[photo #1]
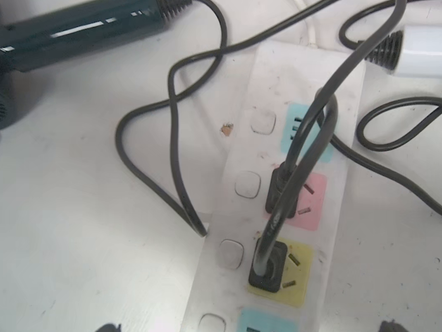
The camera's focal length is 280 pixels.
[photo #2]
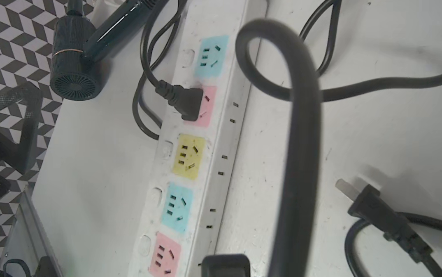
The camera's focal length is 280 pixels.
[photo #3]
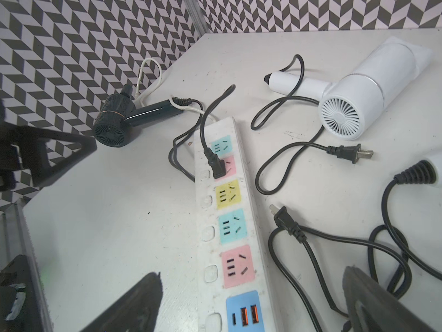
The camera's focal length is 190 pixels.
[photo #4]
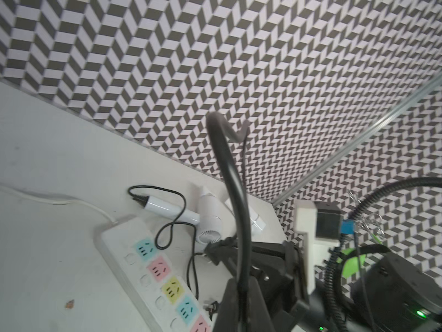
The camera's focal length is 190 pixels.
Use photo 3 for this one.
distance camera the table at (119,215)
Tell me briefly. Close to 13.6 inches.
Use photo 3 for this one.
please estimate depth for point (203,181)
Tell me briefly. Point (203,181) sits about 10.8 inches away.
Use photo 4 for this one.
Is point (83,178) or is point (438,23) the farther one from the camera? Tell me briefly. Point (438,23) sits farther back.
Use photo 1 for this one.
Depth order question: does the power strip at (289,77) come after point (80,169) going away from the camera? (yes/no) No.
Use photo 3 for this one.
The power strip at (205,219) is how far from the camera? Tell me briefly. It's about 9.3 inches away.
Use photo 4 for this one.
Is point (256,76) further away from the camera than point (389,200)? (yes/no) No.
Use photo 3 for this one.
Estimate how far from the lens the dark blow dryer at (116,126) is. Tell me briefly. The dark blow dryer at (116,126) sits about 17.1 inches away.
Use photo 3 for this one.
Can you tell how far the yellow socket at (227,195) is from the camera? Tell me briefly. About 9.5 inches from the camera.
